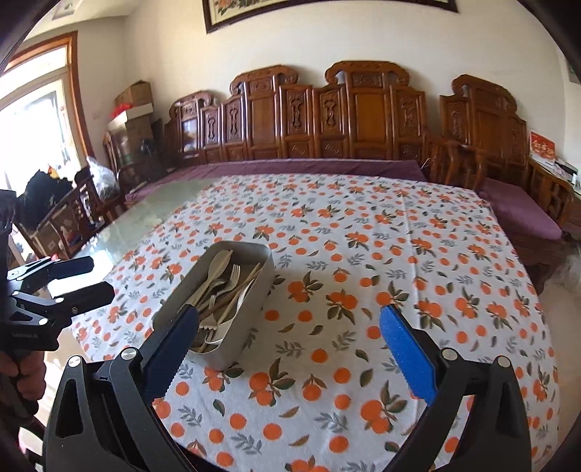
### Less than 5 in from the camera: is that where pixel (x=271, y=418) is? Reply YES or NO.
NO.

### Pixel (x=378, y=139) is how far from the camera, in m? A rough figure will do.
It's roughly 1.16 m from the lens.

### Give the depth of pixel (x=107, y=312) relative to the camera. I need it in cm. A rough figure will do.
Approximately 35 cm.

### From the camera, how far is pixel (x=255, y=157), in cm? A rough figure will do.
It's about 150 cm away.

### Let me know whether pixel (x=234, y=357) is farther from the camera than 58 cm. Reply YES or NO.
NO.

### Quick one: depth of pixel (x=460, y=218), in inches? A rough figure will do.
Estimated at 18 in.

